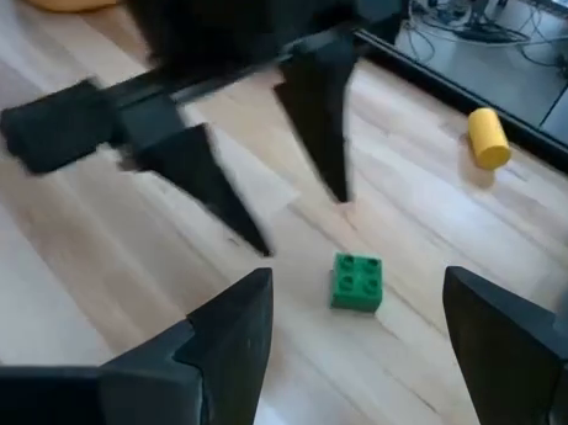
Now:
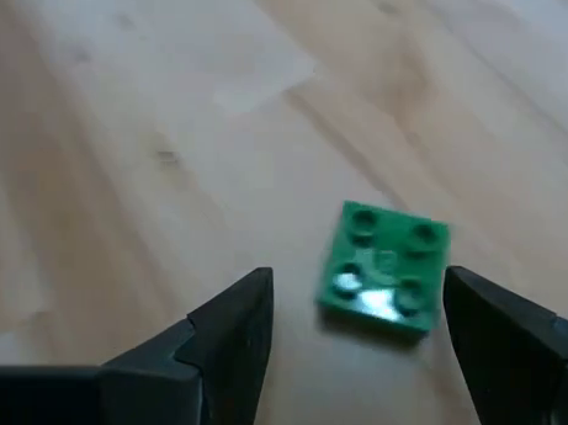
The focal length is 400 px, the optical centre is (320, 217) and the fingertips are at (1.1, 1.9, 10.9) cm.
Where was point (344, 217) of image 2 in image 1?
[338, 259]
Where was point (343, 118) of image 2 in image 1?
[318, 218]
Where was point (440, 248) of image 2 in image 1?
[379, 267]
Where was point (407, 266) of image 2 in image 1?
[368, 275]
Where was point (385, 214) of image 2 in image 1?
[356, 257]
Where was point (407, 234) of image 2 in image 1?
[366, 263]
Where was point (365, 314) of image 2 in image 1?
[357, 297]
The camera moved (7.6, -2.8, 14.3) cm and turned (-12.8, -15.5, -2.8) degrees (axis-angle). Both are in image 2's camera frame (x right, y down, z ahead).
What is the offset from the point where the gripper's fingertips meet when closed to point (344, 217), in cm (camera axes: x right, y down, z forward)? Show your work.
In image 1: (338, 259)
Lens distortion: small
Without the rotation = (338, 259) rotated by (12.8, 15.5, 2.8) degrees = (451, 172)
Parallax in x = 451 - 344 = 107 px
Pixels from centre = 451 - 320 = 131 px
Depth = (focal length * move right - pixels from centre * move ahead) / parallax = (400 * 7.6 - 131 * 14.3) / 107 = (3040 - 1873.3) / 107 = 1166.7 / 107 = 10.9 cm
Right of the camera = (x - centre x) * depth / focal length = (344 - 320) * 10.9 / 400 = 0.7 cm
Down from the camera = (y - centre y) * depth / focal length = (217 - 217) * 10.9 / 400 = 0.0 cm
From the fingertips = (right, down, depth) - fingertips = (0.7, 0.0, 10.9) - (1.1, 1.9, 10.9) = (-0.4, -1.9, 0.0) cm
Would the fingertips close on that exact spot? maybe
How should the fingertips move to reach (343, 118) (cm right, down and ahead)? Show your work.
In image 1: (318, 218)
Lens distortion: small
Without the rotation = (318, 218) rotated by (12.8, 15.5, 2.8) degrees = (433, 128)
Parallax in x = 433 - 343 = 90 px
Pixels from centre = 433 - 320 = 113 px
Depth = (focal length * move right - pixels from centre * move ahead) / parallax = (400 * 7.6 - 113 * 14.3) / 90 = (3040 - 1615.9) / 90 = 1424.1 / 90 = 15.8 cm
Right of the camera = (x - centre x) * depth / focal length = (343 - 320) * 15.8 / 400 = 0.9 cm
Down from the camera = (y - centre y) * depth / focal length = (118 - 217) * 15.8 / 400 = -3.9 cm
From the fingertips = (right, down, depth) - fingertips = (0.9, -3.9, 15.8) - (1.1, 1.9, 10.9) = (-0.2, -5.8, 4.9) cm
Would the fingertips close on that exact spot? no
